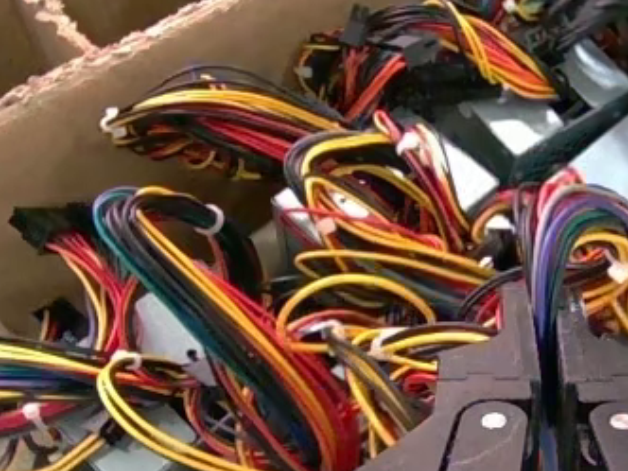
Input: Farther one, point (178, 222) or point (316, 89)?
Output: Point (316, 89)
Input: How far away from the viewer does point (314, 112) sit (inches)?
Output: 13.0 inches
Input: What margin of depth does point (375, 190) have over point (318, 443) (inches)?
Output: 2.0 inches
